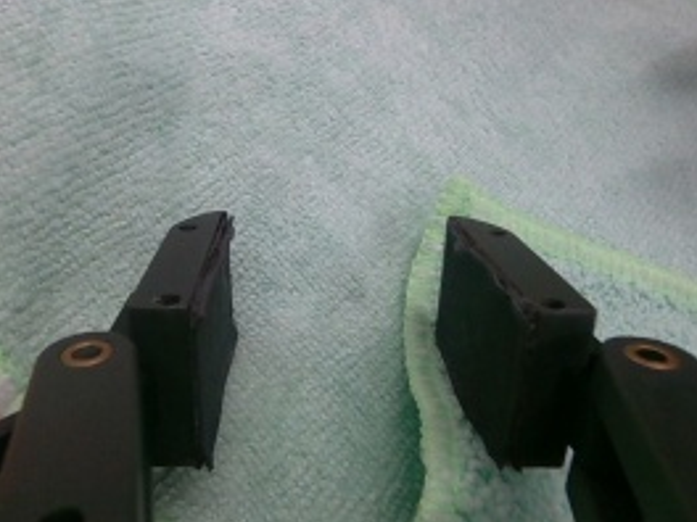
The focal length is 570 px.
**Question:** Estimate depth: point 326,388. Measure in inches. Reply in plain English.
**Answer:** From the lens, point 326,388 is about 3.8in away.

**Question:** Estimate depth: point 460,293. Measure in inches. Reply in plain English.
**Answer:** From the lens, point 460,293 is about 3.7in away.

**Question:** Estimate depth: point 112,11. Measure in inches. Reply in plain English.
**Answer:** From the lens, point 112,11 is about 4.6in away.

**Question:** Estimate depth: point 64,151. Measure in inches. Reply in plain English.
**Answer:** From the lens, point 64,151 is about 3.9in away.

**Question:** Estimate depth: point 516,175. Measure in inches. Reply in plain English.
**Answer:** From the lens, point 516,175 is about 5.8in away.

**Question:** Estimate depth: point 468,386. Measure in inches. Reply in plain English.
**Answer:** From the lens, point 468,386 is about 3.6in away.

